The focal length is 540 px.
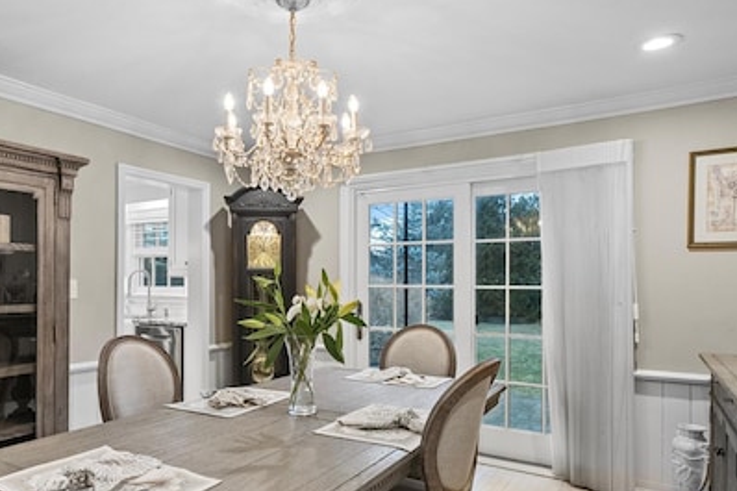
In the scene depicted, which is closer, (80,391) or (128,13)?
(128,13)

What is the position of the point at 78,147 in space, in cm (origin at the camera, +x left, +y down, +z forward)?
(187, -63, 333)

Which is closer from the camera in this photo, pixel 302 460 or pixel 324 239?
pixel 302 460

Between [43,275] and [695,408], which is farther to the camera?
[695,408]

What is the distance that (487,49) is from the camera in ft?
9.05

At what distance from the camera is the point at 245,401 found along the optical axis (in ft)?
7.28

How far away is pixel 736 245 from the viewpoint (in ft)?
10.9

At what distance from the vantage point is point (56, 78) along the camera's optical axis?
289 centimetres

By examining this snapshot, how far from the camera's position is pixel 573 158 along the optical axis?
11.9 feet

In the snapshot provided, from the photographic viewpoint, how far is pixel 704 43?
2.84 meters

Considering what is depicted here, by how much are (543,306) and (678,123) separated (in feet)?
4.31

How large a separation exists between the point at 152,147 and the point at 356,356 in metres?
2.22

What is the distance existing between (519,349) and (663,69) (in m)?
1.87

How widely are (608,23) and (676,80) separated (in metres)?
1.01

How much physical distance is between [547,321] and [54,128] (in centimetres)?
335

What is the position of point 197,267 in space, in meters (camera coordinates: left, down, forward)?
(1.41, 0.19, 4.28)

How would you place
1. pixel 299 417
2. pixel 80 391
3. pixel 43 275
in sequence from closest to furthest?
pixel 299 417 < pixel 43 275 < pixel 80 391

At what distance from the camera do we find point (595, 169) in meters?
3.59

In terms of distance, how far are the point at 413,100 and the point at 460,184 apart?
869 mm

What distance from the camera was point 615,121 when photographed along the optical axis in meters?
3.64

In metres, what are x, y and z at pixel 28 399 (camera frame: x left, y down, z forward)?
(1.76, 0.80, 2.57)

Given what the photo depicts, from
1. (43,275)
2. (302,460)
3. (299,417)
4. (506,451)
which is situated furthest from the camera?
(506,451)

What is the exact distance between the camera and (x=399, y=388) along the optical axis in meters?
2.64
